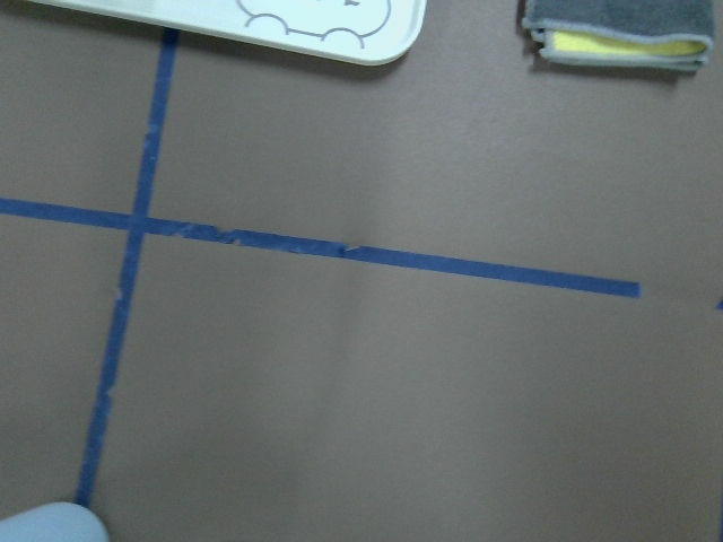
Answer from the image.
### Estimate depth: point (447, 422). Tell me briefly.
Approximately 0.328 m.

### In this image, is point (267, 290) over 0.2 m away from the camera? Write 1 for yes and 0 for no.
1

### Range to point (545, 407)? Answer in a sentence.
Point (545, 407) sits about 0.333 m away.

### Please give distance of point (549, 191) from point (374, 59). Answer in a sentence.
It comes to 0.142 m.

### Quick one: depth of point (555, 430)? Tell me briefly.
Somewhere near 0.335 m.

### Give me the range from the camera to point (374, 59). Answer in a sentence.
I'd say 0.334 m.

